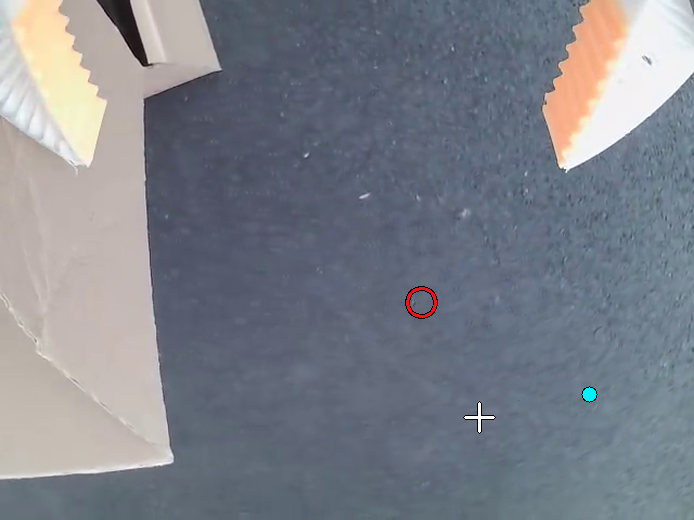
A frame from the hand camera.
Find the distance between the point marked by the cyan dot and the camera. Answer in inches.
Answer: 11.9
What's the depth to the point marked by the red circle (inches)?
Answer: 11.6
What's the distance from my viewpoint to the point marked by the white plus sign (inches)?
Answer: 12.2
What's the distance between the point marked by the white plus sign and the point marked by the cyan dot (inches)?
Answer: 2.6
